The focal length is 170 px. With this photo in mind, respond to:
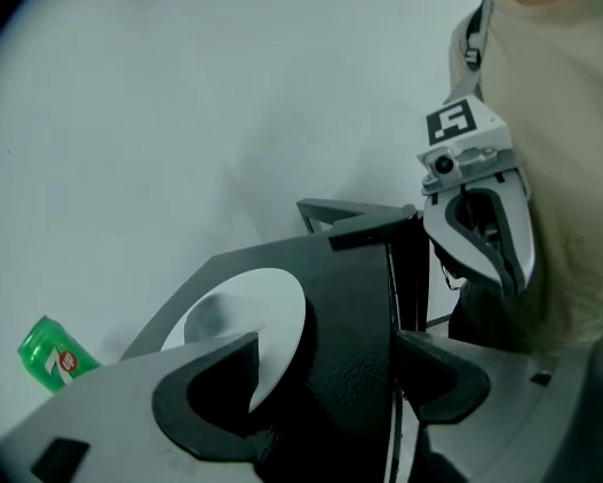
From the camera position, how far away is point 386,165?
47.3 centimetres

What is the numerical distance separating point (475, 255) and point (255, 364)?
149mm

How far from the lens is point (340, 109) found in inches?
16.71

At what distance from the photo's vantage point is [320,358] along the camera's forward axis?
9.5cm

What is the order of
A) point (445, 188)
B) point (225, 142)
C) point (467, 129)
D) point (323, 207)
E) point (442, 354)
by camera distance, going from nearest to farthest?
point (442, 354), point (467, 129), point (445, 188), point (323, 207), point (225, 142)

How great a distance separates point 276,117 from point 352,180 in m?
0.29

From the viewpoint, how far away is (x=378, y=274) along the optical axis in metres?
0.12

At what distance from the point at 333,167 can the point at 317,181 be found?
6.3cm

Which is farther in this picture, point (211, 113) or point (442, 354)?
point (211, 113)

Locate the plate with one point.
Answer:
(245,303)

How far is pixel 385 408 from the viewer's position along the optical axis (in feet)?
0.18

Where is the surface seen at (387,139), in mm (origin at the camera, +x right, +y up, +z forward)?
(248, 315, 443)

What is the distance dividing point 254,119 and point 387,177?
1.409 feet

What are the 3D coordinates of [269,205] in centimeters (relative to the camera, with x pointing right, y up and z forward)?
(-10.1, 11.3, 54.2)

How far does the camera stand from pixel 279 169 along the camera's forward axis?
1.642 ft

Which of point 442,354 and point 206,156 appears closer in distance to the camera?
point 442,354

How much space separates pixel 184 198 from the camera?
47.7 cm

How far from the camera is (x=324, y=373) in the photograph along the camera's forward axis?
0.09m
